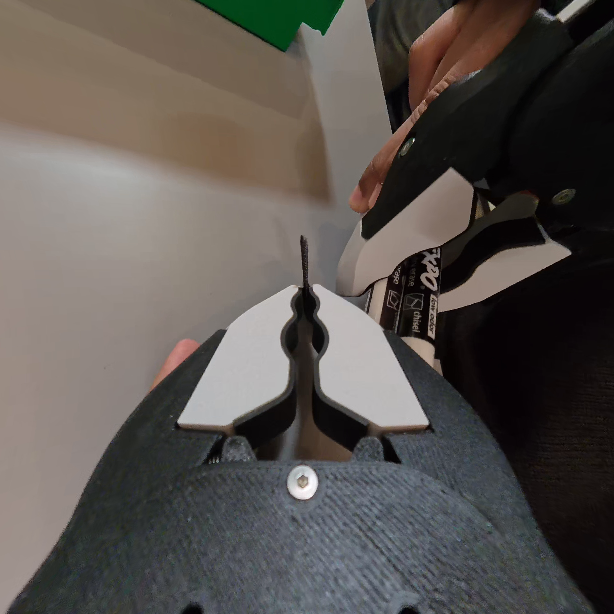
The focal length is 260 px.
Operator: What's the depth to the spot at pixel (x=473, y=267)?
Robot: Roughly 0.121 metres from the viewpoint.
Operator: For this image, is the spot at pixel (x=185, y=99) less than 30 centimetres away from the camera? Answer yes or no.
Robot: Yes.
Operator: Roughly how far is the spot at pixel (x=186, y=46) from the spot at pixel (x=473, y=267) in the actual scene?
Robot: They're about 0.217 metres apart.
